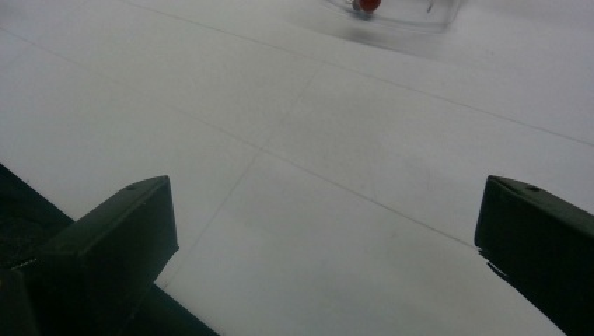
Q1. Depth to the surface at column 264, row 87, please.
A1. 24.6 centimeters.

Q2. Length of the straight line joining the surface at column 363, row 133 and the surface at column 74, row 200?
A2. 21.6 centimeters.

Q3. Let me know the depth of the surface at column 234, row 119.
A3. 23.5 centimeters.

